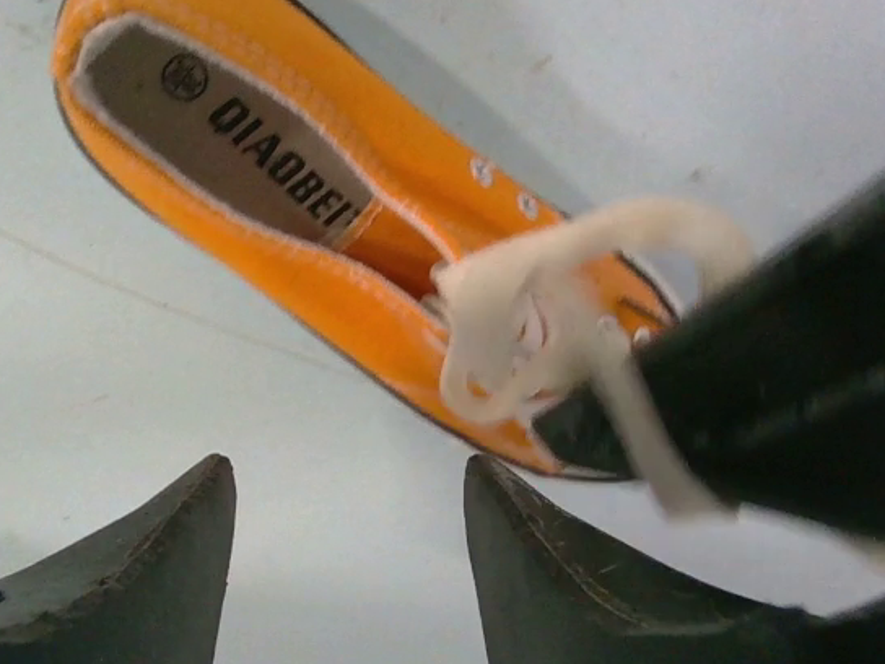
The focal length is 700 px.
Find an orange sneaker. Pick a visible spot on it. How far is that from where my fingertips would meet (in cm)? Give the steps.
Where the fingertips would meet: at (345, 466), depth ≈ 14.9 cm
Orange sneaker: at (230, 113), depth ≈ 18.0 cm
Forward = object depth - fingertip depth = 18.0 - 14.9 = 3.1 cm
Right of the fingertips ≈ -3.0 cm
Down from the fingertips ≈ -8.7 cm
Total distance = √(forward² + right² + down²) = √(3.1² + (-3.0)² + (-8.7)²) = 9.7 cm
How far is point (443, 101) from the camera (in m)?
0.212
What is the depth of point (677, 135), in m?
0.237
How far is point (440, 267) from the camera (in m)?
0.171
